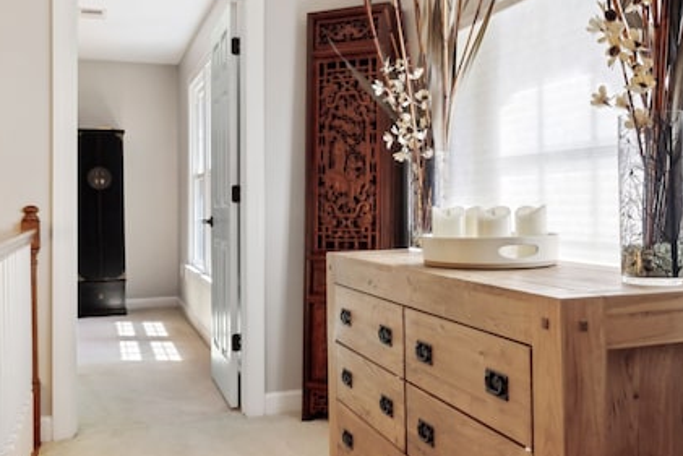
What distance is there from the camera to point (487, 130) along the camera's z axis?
9.79 ft

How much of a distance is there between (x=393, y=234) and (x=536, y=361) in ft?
7.48

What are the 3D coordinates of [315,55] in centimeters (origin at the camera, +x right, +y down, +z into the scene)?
(-13, -87, 383)

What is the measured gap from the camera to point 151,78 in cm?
774

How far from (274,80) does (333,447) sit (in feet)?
6.35

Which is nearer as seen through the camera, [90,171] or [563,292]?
[563,292]

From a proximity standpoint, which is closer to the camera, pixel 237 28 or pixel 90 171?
pixel 237 28

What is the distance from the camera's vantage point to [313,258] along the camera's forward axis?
3831 mm

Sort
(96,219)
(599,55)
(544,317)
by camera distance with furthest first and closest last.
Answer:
(96,219)
(599,55)
(544,317)

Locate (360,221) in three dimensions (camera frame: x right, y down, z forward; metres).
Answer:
(0.10, -0.03, 3.76)

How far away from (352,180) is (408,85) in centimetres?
82

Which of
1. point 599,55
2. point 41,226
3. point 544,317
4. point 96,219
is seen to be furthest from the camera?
point 96,219

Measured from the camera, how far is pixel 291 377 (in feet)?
13.0

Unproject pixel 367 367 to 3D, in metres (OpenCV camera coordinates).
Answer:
(0.08, 0.44, 2.39)

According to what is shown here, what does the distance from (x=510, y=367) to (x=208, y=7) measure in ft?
15.2

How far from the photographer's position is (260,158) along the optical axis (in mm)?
3866

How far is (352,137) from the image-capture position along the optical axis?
379cm

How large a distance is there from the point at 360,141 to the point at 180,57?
13.7 feet

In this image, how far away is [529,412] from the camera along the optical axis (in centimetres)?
150

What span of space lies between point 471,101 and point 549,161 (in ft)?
2.10

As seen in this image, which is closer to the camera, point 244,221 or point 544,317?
point 544,317

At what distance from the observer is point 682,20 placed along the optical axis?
1567 millimetres

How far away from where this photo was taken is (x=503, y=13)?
2.81 metres
